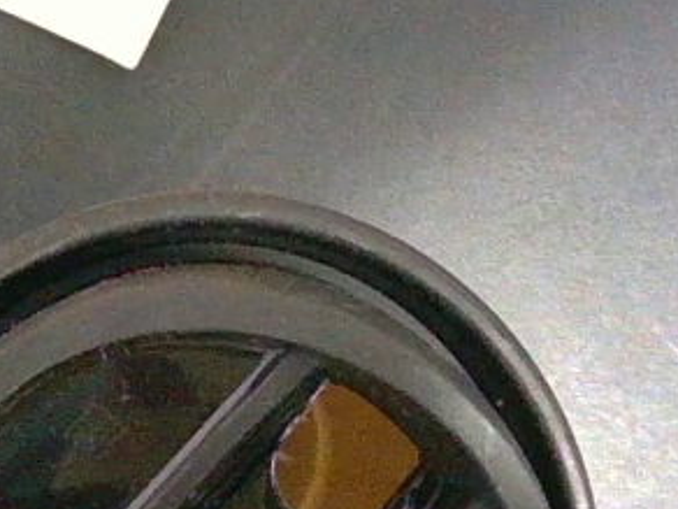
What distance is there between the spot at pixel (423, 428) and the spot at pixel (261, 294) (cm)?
approximately 2.0 centimeters
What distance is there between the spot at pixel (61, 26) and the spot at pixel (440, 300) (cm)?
approximately 13.9 centimeters
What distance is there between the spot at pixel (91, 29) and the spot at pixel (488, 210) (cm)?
approximately 10.4 centimeters
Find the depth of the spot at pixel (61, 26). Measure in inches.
approximately 8.1 inches
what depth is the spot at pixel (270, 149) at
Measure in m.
approximately 0.216 meters
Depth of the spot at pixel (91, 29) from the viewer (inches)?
approximately 8.1 inches
